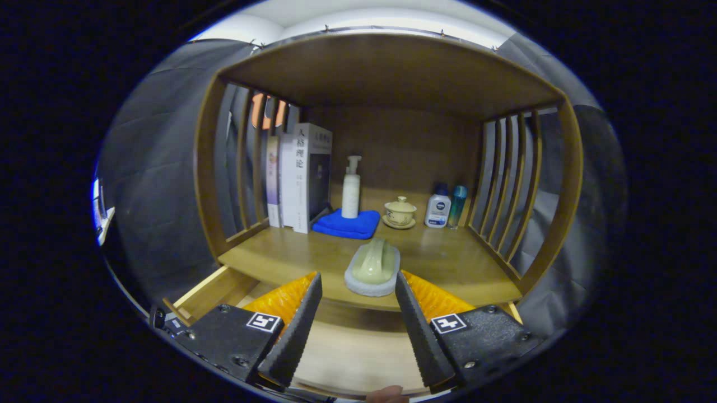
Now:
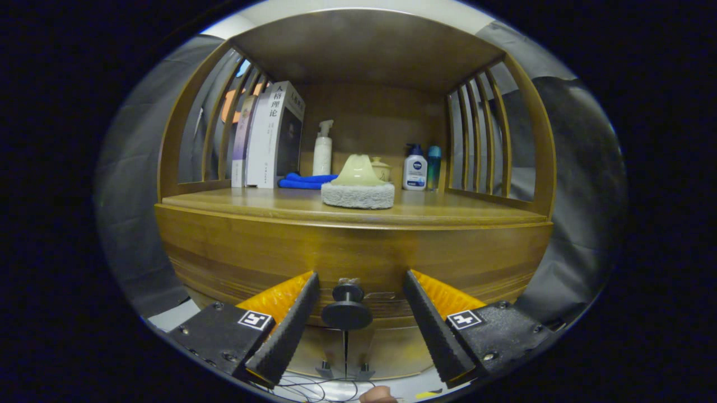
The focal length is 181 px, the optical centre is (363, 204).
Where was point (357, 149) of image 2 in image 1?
[384, 185]
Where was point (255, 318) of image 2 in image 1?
on the gripper
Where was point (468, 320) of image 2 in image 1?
on the gripper
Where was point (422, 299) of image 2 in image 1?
on the gripper
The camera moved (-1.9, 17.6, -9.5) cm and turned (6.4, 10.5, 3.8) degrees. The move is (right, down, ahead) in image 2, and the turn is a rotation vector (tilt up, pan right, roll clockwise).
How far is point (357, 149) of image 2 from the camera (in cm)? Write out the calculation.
Match in image 1: (384, 185)
Lens distortion: too large to triangulate
Estimated depth ≈ 50.3 cm
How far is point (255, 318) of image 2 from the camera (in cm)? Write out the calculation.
Match in image 1: it moves with the camera, so can't triangulate
Estimated depth ≈ 5.8 cm
